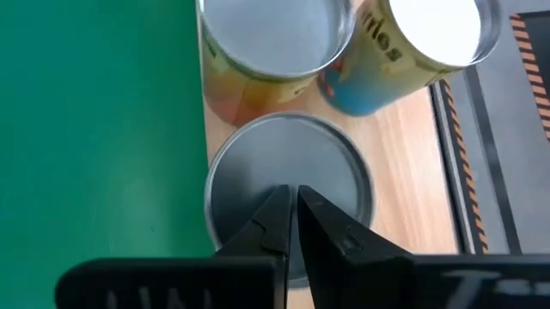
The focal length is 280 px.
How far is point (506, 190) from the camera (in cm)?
144.6
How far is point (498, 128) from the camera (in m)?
1.494
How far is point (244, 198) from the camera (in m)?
0.105
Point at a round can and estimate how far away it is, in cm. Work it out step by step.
Location: (287, 149)
Opposite edges: (205, 187), (362, 162)
Size in pixels = √((362 − 205)² + (187 − 162)²) = 159 px
True size ≈ 6.3 cm
Depth = focal length × true size ÷ size in pixels = 280 × 6.3 ÷ 159 = 11.1 cm
